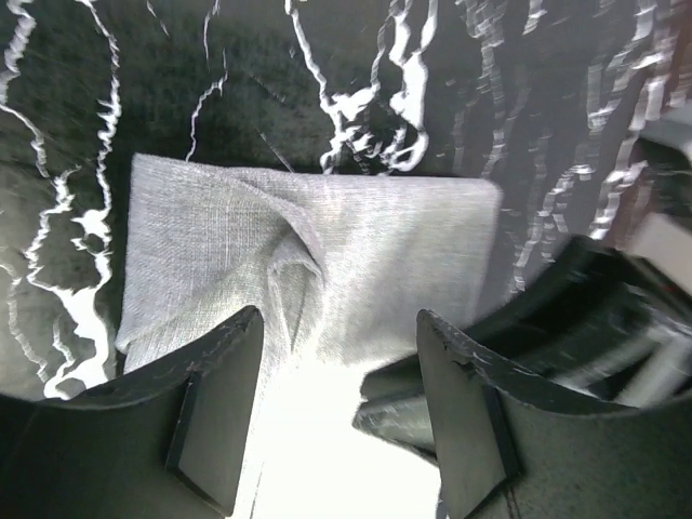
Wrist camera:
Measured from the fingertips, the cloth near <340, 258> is 4.1 cm away.
